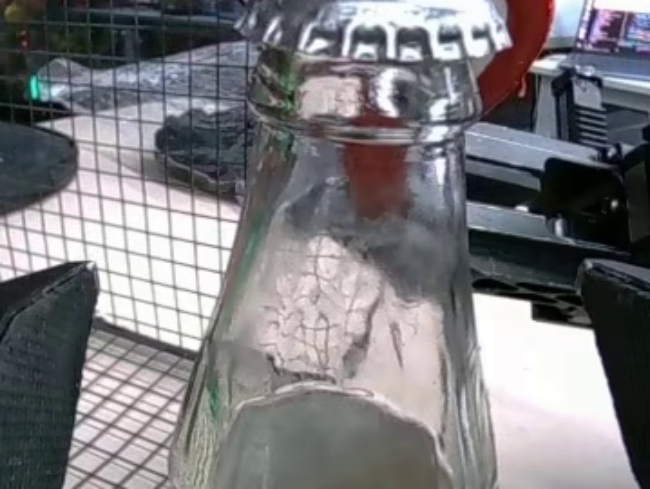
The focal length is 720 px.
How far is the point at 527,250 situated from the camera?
0.561 ft

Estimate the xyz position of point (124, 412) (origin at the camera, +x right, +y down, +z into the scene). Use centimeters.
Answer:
(-8.2, 6.8, 28.6)

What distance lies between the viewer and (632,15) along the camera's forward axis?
1469mm

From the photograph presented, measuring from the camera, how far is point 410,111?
0.083 metres

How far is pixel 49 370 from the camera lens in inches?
3.29

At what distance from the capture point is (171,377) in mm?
313

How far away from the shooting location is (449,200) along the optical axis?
0.090 m

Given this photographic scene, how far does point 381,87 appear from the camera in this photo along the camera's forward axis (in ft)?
0.266

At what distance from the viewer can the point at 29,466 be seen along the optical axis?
0.076 meters

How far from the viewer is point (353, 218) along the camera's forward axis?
89 millimetres

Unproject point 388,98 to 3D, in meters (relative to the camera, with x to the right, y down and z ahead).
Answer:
(0.007, -0.017, 0.082)

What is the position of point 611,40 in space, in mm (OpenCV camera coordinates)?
(581, -417, 1490)
